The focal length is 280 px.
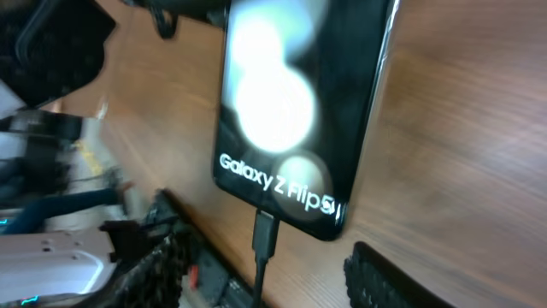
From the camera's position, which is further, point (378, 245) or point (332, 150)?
point (378, 245)

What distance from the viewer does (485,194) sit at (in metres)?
0.25

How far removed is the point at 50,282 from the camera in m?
0.29

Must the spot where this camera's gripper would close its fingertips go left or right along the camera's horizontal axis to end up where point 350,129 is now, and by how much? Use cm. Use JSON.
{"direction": "right", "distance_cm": 2.6}

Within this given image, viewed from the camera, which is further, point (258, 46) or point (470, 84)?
point (470, 84)

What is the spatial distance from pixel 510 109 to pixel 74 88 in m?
0.35

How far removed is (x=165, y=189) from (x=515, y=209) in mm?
544

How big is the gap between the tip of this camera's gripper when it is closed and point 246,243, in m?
0.35

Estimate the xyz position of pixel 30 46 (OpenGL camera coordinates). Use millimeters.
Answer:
(-142, 62, -162)

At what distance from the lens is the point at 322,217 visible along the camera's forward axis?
0.10 metres

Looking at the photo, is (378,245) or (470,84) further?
(378,245)

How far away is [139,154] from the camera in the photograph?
0.65m

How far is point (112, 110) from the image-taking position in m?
0.77

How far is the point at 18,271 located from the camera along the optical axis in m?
0.27

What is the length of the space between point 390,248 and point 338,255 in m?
0.06

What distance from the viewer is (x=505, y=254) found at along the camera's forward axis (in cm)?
23.9

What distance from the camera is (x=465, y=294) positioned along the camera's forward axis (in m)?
0.25

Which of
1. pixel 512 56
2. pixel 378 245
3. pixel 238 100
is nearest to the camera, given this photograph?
pixel 238 100

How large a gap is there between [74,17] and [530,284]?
39.0 centimetres

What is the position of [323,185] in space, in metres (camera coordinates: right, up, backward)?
(0.019, -0.011, -0.098)

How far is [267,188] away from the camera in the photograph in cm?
11.3

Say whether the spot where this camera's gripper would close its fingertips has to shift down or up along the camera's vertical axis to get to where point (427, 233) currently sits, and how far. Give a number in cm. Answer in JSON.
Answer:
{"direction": "down", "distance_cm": 4.6}

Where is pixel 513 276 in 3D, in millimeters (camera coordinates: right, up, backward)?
(207, -106, -235)

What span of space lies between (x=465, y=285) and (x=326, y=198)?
24.8 centimetres

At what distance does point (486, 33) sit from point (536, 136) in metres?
0.10

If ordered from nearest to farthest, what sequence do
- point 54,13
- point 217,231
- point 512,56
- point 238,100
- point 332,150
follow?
1. point 332,150
2. point 238,100
3. point 54,13
4. point 512,56
5. point 217,231

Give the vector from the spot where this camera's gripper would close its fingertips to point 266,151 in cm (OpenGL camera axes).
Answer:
(-0.2, 3.6, -1.6)
